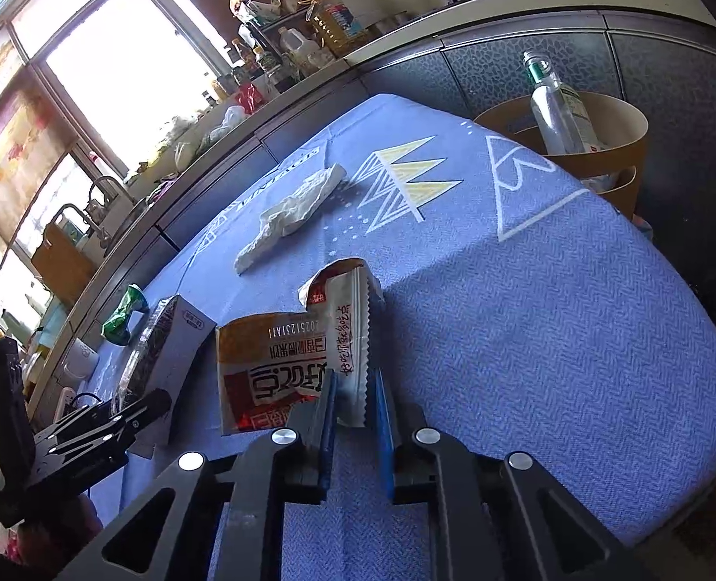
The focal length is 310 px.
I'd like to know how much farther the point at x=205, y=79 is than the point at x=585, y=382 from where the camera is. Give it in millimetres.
935

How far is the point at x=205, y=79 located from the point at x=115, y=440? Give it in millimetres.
1499

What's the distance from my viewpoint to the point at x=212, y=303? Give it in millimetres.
277

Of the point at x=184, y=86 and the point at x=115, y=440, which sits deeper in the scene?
point at x=184, y=86

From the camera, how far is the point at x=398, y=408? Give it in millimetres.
90

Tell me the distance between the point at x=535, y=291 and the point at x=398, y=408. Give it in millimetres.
74

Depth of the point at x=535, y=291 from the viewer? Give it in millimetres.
110

